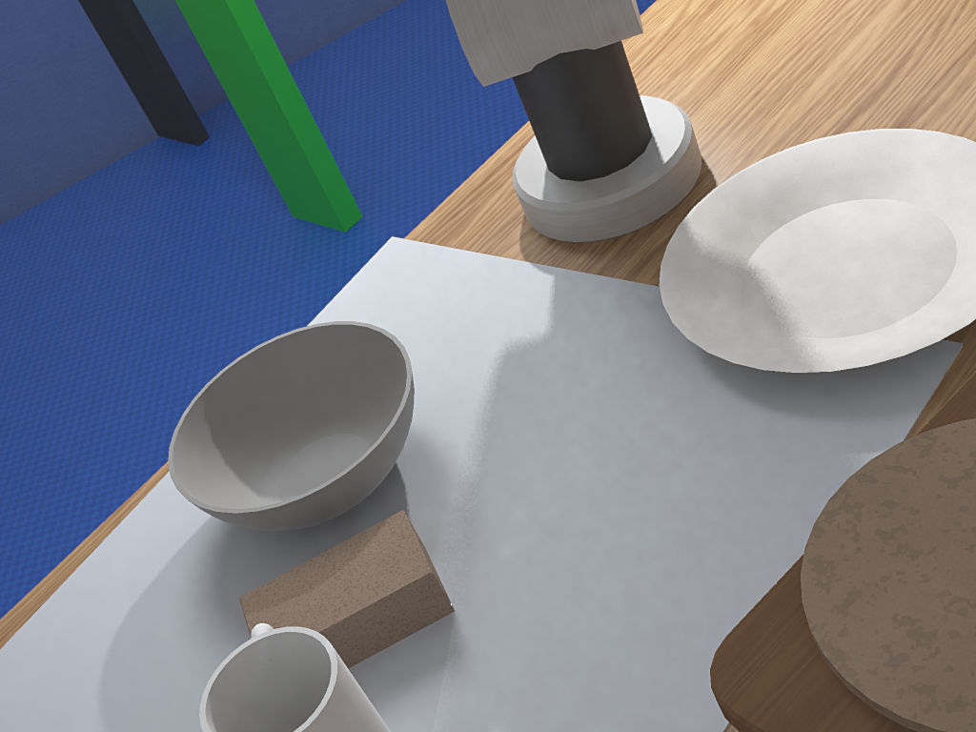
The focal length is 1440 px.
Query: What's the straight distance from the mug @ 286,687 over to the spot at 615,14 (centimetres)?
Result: Around 45.7 cm
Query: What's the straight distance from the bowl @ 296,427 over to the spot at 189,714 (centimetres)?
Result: Around 21.1 cm
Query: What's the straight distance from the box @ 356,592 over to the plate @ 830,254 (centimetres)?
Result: Around 35.8 cm
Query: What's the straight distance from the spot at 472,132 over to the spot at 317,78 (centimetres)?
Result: Around 57.4 cm
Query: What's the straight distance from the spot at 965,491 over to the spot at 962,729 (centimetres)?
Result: Around 6.9 cm
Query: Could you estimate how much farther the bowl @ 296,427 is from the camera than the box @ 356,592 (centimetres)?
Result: Around 16.5 cm
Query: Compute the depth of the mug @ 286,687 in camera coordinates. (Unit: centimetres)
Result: Around 69.8 cm
